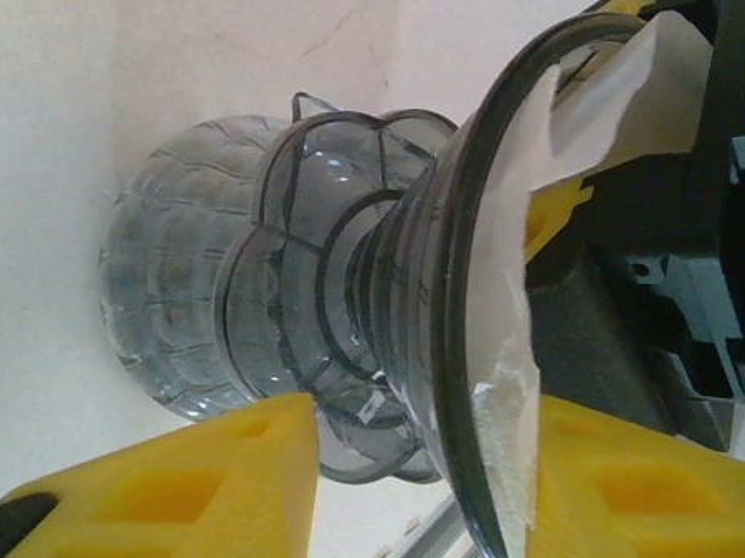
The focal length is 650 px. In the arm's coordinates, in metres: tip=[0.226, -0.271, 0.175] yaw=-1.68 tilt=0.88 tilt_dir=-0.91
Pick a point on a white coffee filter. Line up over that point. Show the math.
White coffee filter: at (509, 218)
Spot straight below the gripper: (413, 425)
Error right in the picture: about 0.001 m
Error up in the picture: about 0.028 m
Picture right, in the arm's axes = (cos(yaw), sin(yaw)) = (cos(-1.68), sin(-1.68)) = (-0.109, -0.994)
Picture up, in the arm's axes = (-sin(yaw), cos(yaw)) = (0.994, -0.109)
Move = error right * picture right + error up * picture up = 0.001 * (-0.109, -0.994) + 0.028 * (0.994, -0.109) = (0.028, -0.004) m
Target = tip + move = (0.226, -0.271) + (0.028, -0.004) = (0.254, -0.275) m
Distance to move = sqrt(0.028^2 + (-0.004)^2) = 0.028 m
Lined up to begin with (within 0.02 m)? 0.028 >= 0.02, so no
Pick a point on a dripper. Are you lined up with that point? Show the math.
Dripper: at (423, 268)
Spot straight below the gripper: (413, 425)
Error right in the picture: about 0.000 m
Error up in the picture: about 0.022 m
Picture right, in the arm's axes = (cos(yaw), sin(yaw)) = (cos(-1.68), sin(-1.68)) = (-0.109, -0.994)
Picture up, in the arm's axes = (-sin(yaw), cos(yaw)) = (0.994, -0.109)
Move = error right * picture right + error up * picture up = 0.000 * (-0.109, -0.994) + 0.022 * (0.994, -0.109) = (0.022, -0.002) m
Target = tip + move = (0.226, -0.271) + (0.022, -0.002) = (0.248, -0.273) m
Distance to move = sqrt(0.022^2 + (-0.002)^2) = 0.022 m
Lined up (within 0.02 m)? 0.022 >= 0.02, so no
